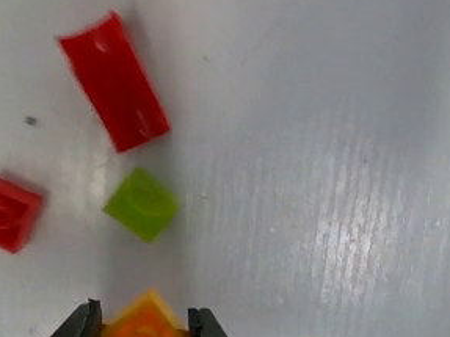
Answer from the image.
Question: If we moved the small red lego at 107,69 instead of the camera, which way sideways would it need to go to be horizontally centred in the photo?
Answer: right

Question: Does the small red lego at 107,69 span less than 0.04 m in width?
Answer: yes

